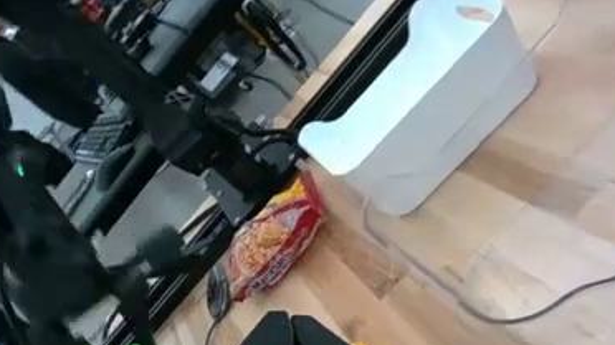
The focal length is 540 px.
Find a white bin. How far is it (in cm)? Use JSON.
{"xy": [457, 80], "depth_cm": 43.6}
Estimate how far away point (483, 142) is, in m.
0.476
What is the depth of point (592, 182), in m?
0.373
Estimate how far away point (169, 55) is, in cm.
110.2
